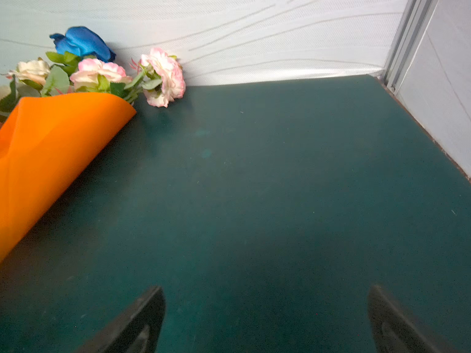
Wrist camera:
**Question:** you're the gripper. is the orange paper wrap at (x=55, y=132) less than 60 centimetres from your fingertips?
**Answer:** Yep

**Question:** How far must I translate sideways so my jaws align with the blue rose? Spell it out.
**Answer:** Left: twenty-six centimetres

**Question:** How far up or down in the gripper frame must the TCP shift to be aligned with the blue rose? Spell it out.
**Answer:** Up: twelve centimetres

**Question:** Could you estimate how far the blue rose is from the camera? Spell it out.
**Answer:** Thirty centimetres

